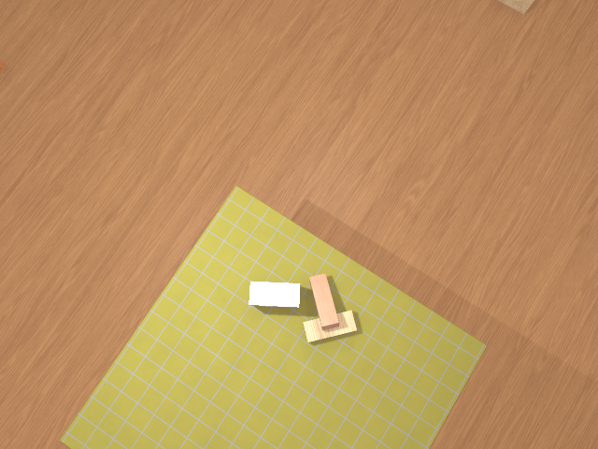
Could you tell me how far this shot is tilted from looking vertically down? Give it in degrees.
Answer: 11
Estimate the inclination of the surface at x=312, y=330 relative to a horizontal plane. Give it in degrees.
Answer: 0
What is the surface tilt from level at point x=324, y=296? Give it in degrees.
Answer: 17
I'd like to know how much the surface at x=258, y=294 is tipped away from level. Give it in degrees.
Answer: 0
